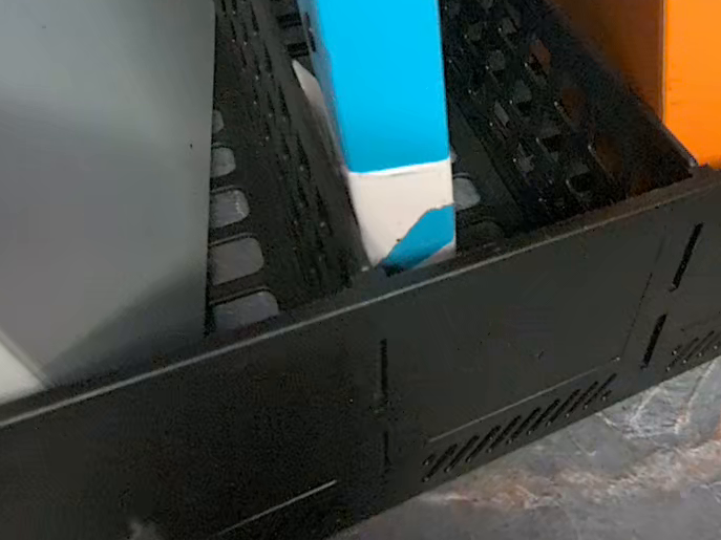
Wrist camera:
* **nearer of point (277, 275) and point (553, 298):** point (553, 298)
* **point (80, 41) vs point (616, 266) farther:** point (80, 41)
* **dist point (616, 266) to point (80, 41):** 14.5 cm
* **nearer to lens (point (35, 401) / point (72, 38)):** point (35, 401)
* **measured distance point (553, 298) to point (72, 38):** 13.2 cm
* **point (396, 306) depth value:** 14.3 cm
